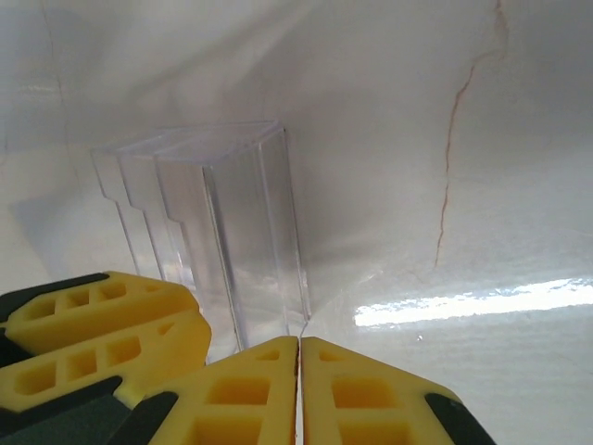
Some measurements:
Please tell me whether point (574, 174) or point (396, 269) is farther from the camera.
Point (396, 269).
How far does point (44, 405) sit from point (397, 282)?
126 mm.
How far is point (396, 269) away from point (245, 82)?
103 mm.
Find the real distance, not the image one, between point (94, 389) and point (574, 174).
151 mm.
